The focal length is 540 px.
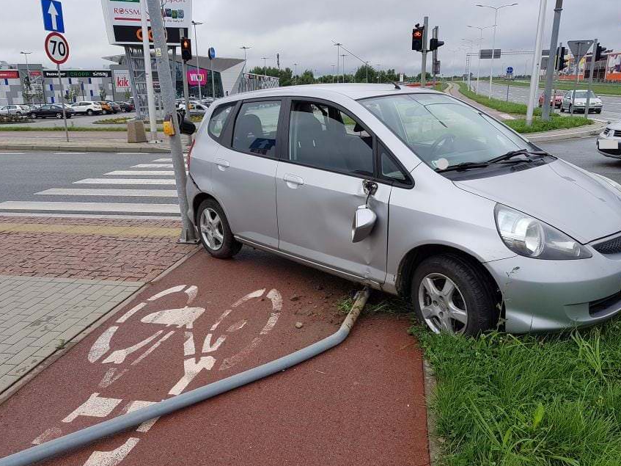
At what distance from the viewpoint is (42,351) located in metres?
3.99

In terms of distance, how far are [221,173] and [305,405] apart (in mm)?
2813

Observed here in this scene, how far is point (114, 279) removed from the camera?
5461 millimetres

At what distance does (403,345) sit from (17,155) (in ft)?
54.7

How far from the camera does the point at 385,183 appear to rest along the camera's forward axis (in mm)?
3859

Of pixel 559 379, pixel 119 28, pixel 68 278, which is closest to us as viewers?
pixel 559 379

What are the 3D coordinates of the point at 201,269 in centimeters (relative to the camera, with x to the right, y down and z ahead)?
(-113, 38, 563)

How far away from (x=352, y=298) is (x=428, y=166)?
1.37 meters

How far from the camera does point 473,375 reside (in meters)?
3.07

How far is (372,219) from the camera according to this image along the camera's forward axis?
3.78m

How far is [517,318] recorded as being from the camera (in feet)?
10.8

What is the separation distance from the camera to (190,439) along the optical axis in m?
2.89

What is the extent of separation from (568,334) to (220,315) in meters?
2.59

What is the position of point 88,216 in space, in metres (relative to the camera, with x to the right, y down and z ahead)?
(-3.43, -0.25, 8.34)

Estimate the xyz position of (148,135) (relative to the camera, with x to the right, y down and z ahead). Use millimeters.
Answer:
(-6884, -4143, 22966)

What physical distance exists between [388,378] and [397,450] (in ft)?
2.27

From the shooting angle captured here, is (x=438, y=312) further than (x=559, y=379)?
Yes

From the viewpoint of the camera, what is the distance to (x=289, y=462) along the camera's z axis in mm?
2680

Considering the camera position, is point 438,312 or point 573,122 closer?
point 438,312

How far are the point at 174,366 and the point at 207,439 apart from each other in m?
0.89

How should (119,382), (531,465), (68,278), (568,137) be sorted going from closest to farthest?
(531,465)
(119,382)
(68,278)
(568,137)

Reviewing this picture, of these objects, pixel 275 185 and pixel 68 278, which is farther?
pixel 68 278

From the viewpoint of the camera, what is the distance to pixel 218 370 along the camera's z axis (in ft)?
11.8
